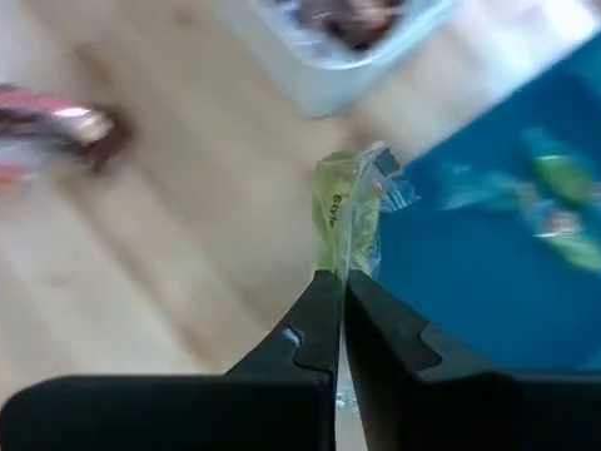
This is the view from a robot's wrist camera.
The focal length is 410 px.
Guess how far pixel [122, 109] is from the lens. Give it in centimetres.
25.5 centimetres
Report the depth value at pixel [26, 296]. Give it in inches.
9.2 inches
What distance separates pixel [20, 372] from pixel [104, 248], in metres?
0.080 metres
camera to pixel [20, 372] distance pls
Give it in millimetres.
228 millimetres
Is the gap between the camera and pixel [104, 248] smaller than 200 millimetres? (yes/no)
no
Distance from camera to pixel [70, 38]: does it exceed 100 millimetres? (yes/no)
yes
